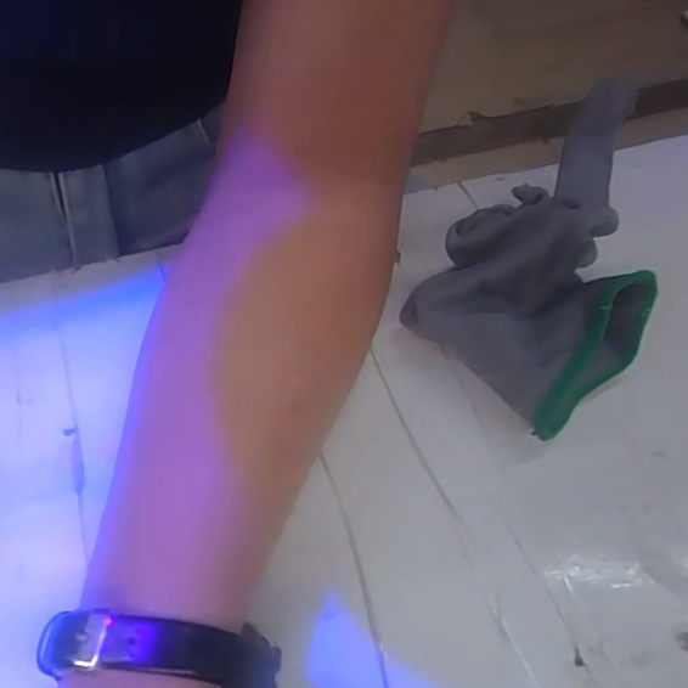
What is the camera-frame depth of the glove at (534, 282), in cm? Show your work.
Opposite edges: (399, 321), (635, 91)
Actual span across the line of sight: about 12.1 cm
Apparent span = sqrt((635 - 399)^2 + (321 - 91)^2) = 330 px
Focal length: about 680 px
Distance = focal length * actual span / apparent span = 680 * 12.1 / 330 = 24.9 cm
